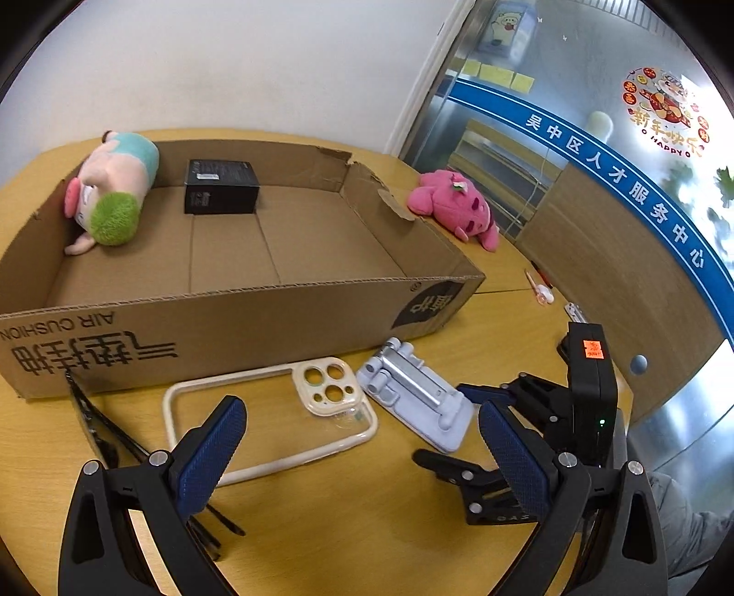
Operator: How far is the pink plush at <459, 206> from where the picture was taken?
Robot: It's 0.517 meters away.
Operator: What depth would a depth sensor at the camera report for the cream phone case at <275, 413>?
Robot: That's 0.185 meters.
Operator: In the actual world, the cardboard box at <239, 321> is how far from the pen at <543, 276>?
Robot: About 0.781 meters apart.
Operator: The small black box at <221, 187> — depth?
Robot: Close to 0.289 meters.
